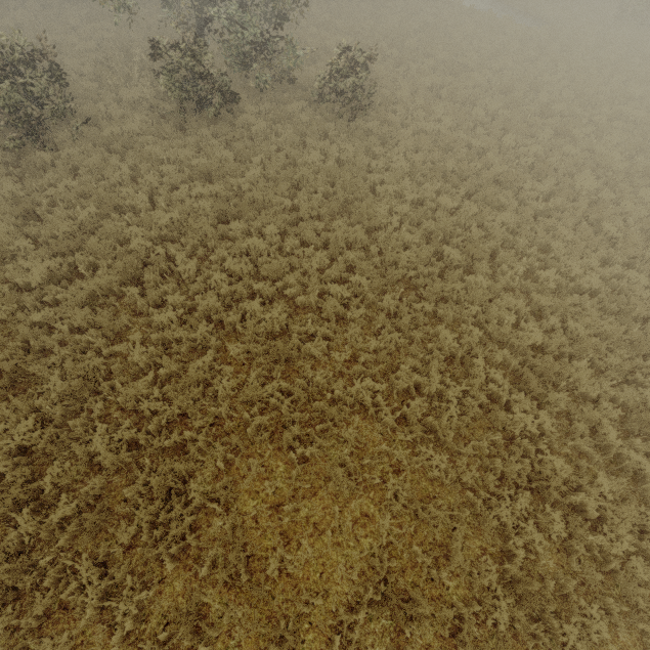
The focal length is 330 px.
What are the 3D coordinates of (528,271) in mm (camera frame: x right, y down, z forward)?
(6078, -1586, 9767)

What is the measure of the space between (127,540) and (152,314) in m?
4.71

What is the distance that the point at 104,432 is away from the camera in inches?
247

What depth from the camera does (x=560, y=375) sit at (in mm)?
7404

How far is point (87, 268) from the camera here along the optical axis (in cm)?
871

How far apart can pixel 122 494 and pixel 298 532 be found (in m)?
3.30

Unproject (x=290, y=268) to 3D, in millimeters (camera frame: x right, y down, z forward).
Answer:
(-987, -1594, 9294)

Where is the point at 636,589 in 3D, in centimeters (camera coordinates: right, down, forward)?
(517, 439, 543)

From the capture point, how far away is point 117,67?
14.5 meters

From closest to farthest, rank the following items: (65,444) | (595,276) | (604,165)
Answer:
1. (65,444)
2. (595,276)
3. (604,165)

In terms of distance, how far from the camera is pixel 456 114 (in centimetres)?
1414

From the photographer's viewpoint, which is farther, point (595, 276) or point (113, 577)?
point (595, 276)

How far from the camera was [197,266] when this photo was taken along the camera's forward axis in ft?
29.6

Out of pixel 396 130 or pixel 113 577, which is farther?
pixel 396 130

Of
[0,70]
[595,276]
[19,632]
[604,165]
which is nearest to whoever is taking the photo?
[19,632]

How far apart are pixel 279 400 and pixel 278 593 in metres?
3.16

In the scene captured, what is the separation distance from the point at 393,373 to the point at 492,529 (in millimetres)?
3415

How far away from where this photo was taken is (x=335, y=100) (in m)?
13.4

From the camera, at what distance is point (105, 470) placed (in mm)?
6220

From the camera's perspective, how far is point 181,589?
533 centimetres

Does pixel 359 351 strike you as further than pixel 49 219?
No

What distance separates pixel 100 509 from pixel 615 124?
2244cm

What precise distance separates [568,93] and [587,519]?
19590 millimetres
